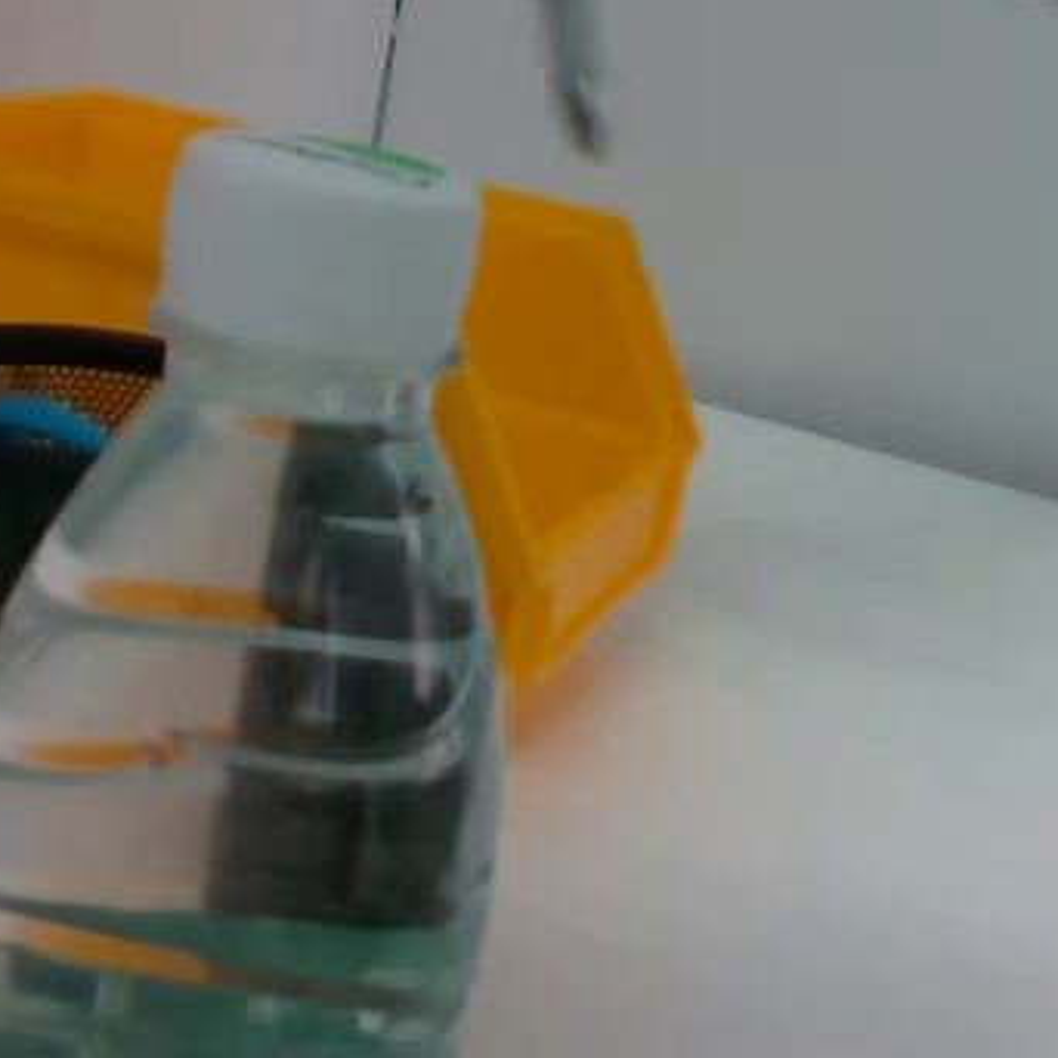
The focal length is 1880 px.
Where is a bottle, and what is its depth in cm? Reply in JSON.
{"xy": [221, 827], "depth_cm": 18.6}
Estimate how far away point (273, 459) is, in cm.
18.7
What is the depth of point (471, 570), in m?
0.20
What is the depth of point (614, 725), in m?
0.49
